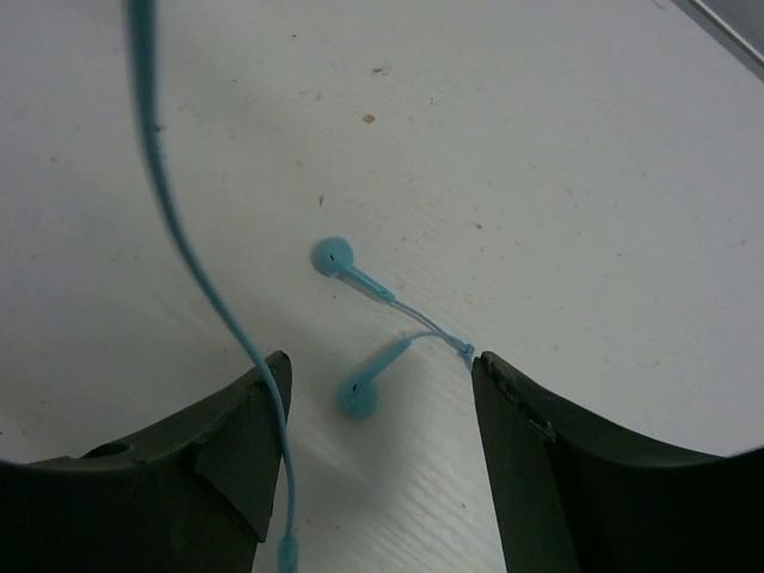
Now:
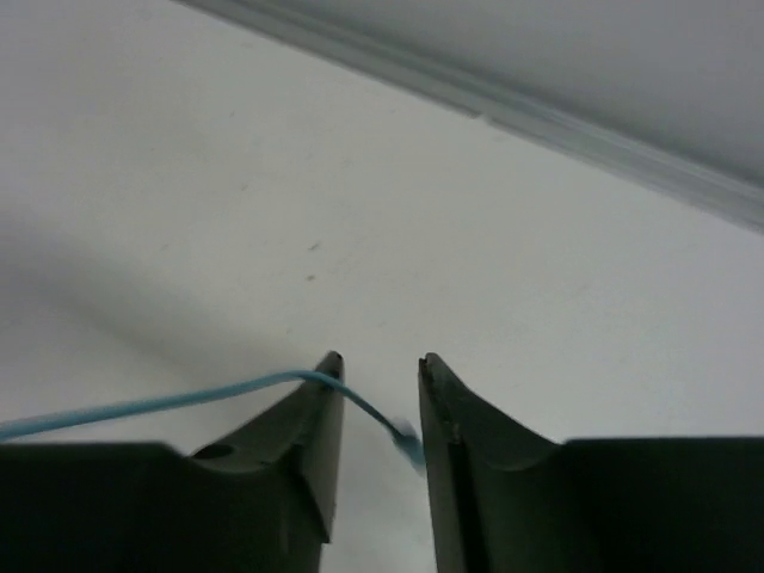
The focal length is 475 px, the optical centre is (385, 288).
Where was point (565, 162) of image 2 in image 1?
[724, 70]
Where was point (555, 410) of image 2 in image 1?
[699, 405]
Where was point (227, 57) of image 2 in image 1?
out of view
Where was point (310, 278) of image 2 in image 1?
[369, 119]
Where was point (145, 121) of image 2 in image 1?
out of view
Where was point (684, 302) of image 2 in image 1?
out of view
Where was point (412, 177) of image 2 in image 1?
[537, 16]
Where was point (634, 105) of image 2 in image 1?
out of view
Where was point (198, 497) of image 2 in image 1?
on the gripper
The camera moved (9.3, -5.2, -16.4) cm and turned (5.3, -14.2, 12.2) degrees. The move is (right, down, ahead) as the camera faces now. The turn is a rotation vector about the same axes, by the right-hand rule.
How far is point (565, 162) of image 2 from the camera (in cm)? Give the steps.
In image 1: (724, 70)
Lens distortion: small
Corrected for the turn = (724, 70) rotated by (-5.3, 14.2, -12.2) degrees = (852, -12)
Parallax in x = 852 - 565 = 287 px
Pixels from centre = 852 - 385 = 467 px
Depth = (focal length × move right - pixels from centre × move ahead) / parallax = (475 × 9.3 - 467 × (-16.4)) / 287 = (4417.5 - (-7658.8)) / 287 = 12076.3 / 287 = 42.1 cm
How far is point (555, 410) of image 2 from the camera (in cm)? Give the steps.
In image 1: (699, 405)
Lens distortion: small
Corrected for the turn = (699, 405) rotated by (-5.3, 14.2, -12.2) degrees = (948, 384)
Parallax in x = 948 - 555 = 393 px
Pixels from centre = 948 - 385 = 563 px
Depth = (focal length × move right - pixels from centre × move ahead) / parallax = (475 × 9.3 - 563 × (-16.4)) / 393 = (4417.5 - (-9233.2)) / 393 = 13650.7 / 393 = 34.7 cm
